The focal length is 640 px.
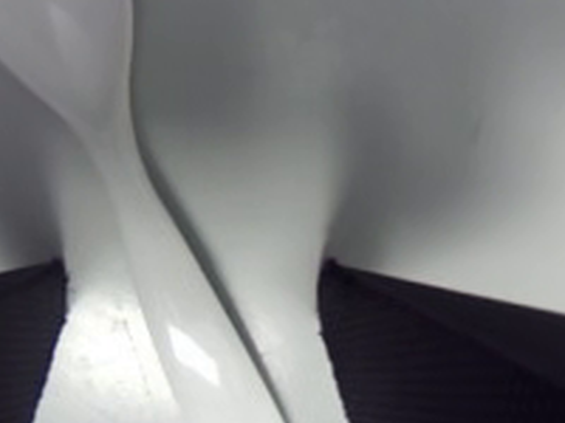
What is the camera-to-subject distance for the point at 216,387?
0.12 metres

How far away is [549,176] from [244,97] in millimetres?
63

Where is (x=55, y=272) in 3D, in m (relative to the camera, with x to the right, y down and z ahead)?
(-0.039, 0.011, 0.107)

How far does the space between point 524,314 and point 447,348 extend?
0.039ft

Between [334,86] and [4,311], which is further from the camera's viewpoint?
[334,86]

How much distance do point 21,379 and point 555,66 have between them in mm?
111

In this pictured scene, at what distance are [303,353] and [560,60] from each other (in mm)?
75

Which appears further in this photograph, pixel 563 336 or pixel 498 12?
pixel 498 12

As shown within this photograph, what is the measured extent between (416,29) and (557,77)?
0.104 feet

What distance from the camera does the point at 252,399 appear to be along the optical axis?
0.12 metres

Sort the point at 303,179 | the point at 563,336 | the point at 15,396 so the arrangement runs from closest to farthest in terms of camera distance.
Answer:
the point at 563,336
the point at 15,396
the point at 303,179

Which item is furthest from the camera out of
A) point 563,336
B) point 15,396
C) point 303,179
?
point 303,179

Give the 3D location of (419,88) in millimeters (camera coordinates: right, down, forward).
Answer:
(25, -21, 112)

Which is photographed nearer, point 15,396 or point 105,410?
point 15,396

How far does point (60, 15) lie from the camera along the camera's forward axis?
0.326 ft

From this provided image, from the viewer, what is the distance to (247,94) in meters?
0.11

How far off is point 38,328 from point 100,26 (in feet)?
0.17

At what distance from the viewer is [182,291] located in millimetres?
116

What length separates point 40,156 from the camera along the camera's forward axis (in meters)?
0.11

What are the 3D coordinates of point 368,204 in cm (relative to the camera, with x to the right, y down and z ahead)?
(1.6, -0.1, 11.6)

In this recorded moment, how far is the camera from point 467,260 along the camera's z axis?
0.403 feet

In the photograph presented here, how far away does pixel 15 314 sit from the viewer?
0.296 ft

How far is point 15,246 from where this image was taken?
11.0cm
